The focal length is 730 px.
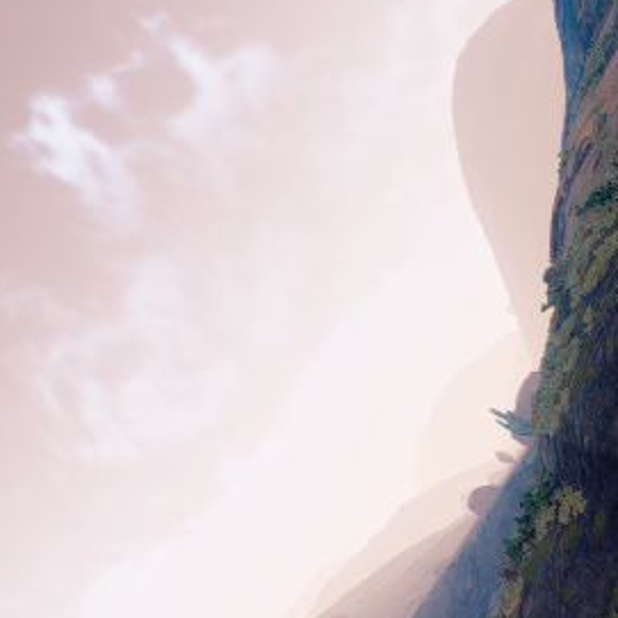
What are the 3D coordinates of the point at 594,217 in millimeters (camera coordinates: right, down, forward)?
(6836, -2109, 20104)

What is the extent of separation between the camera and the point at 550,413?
17536 millimetres

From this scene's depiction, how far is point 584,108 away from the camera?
35.0 metres

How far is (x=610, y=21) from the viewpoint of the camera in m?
37.7

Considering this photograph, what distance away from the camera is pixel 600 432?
1536cm

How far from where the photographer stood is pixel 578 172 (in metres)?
29.1

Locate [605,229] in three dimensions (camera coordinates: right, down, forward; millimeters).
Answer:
(6579, -1684, 18601)

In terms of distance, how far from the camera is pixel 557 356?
744 inches

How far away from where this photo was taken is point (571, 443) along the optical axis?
16.3 m

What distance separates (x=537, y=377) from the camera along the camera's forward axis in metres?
78.5

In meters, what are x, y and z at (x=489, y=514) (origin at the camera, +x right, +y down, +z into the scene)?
(14.62, 17.94, 64.51)

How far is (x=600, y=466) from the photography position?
1524cm
